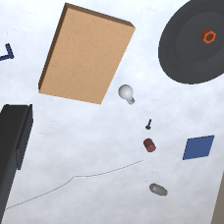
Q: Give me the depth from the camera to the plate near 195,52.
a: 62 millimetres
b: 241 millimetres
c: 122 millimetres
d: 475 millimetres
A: d
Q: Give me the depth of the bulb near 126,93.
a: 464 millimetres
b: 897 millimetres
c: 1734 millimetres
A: a
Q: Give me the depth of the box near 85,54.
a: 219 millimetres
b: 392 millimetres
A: b
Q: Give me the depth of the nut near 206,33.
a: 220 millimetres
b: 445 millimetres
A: b
